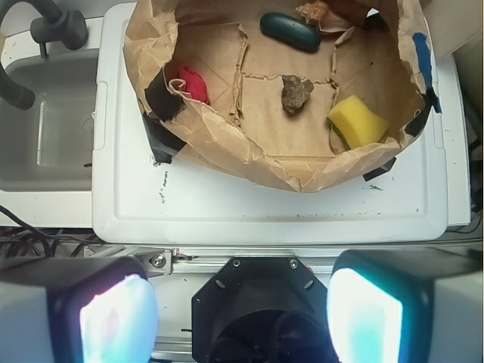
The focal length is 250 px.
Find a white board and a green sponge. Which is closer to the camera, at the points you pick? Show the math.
White board: at (265, 212), depth: about 27.5 cm
Green sponge: at (358, 121), depth: about 23.7 cm
Depths: 23.7 < 27.5
Closer: green sponge
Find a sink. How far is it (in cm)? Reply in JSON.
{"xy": [44, 128], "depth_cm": 37.2}
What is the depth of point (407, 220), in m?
0.267
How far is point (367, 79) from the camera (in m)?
0.278
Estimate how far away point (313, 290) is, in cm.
25.1
